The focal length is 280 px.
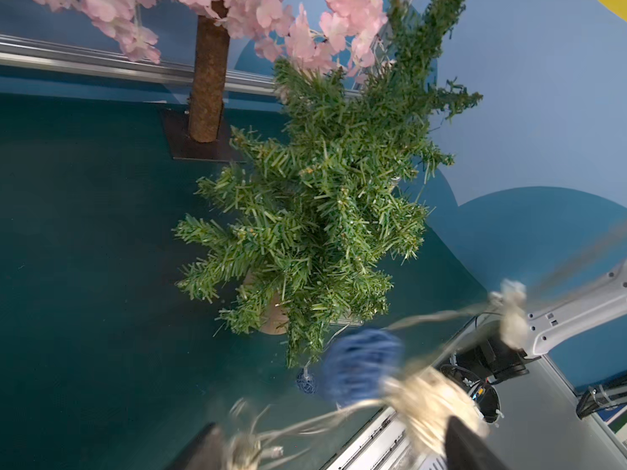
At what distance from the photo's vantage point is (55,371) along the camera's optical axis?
1.021 ft

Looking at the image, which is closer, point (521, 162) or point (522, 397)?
point (522, 397)

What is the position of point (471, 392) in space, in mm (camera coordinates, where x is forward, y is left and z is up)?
(490, -296, -276)

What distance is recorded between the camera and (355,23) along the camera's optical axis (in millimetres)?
372

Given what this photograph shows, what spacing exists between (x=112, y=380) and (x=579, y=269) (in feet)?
2.96

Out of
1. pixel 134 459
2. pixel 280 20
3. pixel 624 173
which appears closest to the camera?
pixel 134 459

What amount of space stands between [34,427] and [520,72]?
957 mm

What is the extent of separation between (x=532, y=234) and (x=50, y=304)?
917 mm

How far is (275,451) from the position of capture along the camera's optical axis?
0.34 metres

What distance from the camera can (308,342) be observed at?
27.8 centimetres

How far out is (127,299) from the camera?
379 millimetres

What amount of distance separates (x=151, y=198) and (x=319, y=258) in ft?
1.09

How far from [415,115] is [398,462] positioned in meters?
0.44

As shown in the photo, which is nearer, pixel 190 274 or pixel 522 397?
pixel 190 274

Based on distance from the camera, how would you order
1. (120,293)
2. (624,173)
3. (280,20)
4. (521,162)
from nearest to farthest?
(120,293)
(280,20)
(624,173)
(521,162)

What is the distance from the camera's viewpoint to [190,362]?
1.188ft

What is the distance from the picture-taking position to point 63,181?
0.44 m

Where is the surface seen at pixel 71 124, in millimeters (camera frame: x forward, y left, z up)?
(504, 388, 164)

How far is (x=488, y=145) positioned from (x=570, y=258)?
1.045 feet

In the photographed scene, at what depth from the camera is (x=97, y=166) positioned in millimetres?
477

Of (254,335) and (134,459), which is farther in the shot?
(254,335)

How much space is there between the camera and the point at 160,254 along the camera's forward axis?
431 mm

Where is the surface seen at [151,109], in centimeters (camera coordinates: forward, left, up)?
(59.8, 31.0, 22.5)
